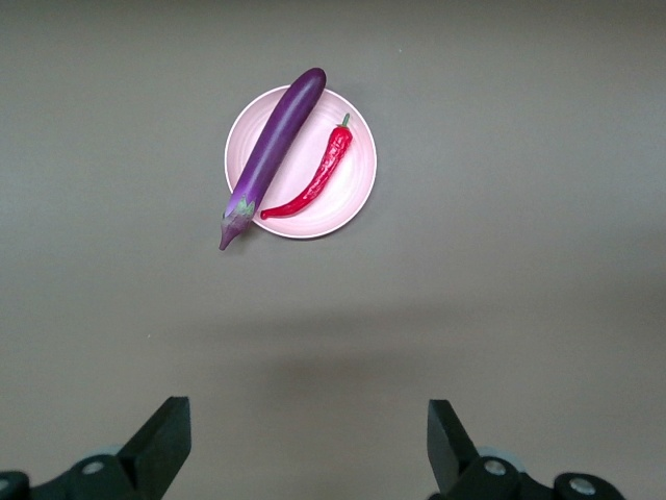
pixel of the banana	not in the image
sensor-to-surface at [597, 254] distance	0.56 metres
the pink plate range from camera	0.54 metres
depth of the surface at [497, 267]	0.56 metres
